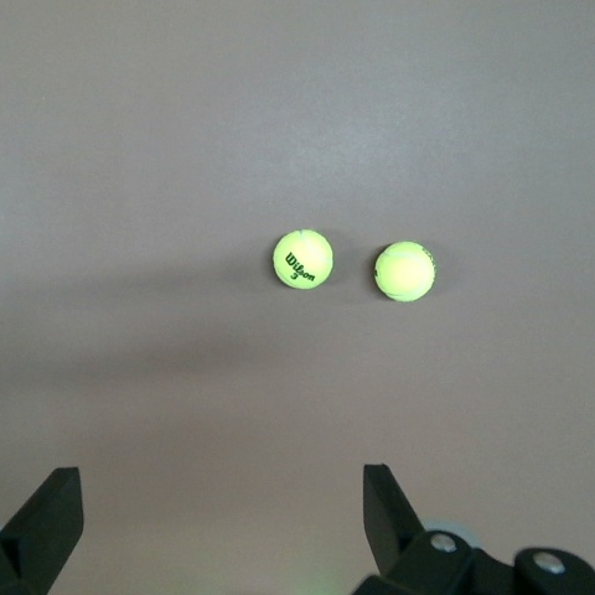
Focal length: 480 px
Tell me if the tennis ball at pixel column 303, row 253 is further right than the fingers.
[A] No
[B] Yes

[B]

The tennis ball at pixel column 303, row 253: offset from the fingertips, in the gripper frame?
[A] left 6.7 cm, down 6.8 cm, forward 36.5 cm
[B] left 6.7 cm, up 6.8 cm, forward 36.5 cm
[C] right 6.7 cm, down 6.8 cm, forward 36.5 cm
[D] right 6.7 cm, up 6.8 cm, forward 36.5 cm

[D]

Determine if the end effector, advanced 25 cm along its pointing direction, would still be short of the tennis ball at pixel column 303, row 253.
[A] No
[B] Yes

[B]

